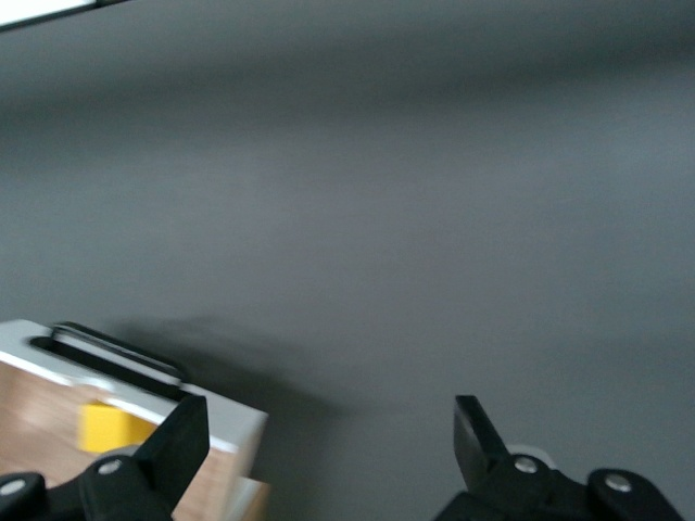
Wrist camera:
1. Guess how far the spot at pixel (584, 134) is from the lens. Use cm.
47.6cm
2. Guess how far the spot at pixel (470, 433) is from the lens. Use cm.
12.6cm
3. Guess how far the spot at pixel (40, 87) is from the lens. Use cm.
56.7cm
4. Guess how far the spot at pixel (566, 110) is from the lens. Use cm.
47.6cm
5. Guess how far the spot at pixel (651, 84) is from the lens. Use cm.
46.0cm
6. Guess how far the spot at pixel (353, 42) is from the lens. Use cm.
50.1cm
